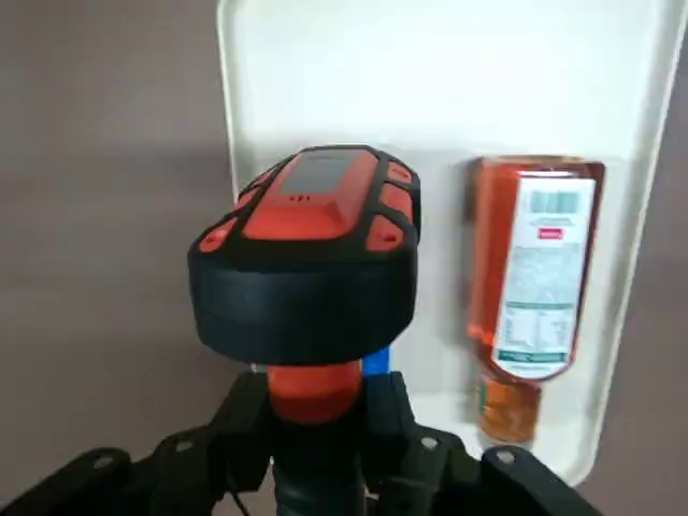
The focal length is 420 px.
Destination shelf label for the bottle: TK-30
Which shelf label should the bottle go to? TK-30
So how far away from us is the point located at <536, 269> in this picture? 230 mm.
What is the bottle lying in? a white tray
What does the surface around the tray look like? plain greyish brown
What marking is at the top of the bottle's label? a barcode
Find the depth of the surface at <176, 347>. 338 mm.
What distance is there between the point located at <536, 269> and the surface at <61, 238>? 339 mm.
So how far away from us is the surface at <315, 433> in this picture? 114 mm.
